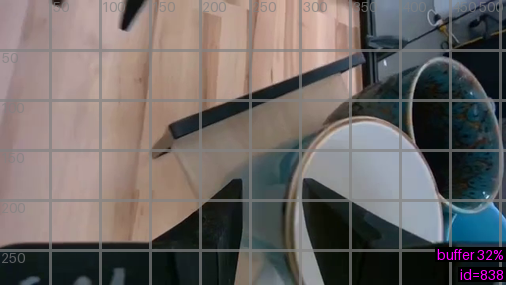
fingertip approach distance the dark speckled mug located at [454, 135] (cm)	9
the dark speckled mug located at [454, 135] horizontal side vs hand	right
